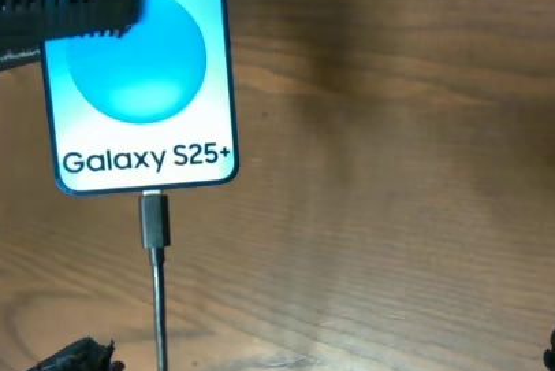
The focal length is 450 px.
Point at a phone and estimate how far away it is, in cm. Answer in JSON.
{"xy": [140, 86], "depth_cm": 17.9}
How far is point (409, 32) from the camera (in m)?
0.307
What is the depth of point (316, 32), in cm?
33.3
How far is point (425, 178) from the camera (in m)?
0.285
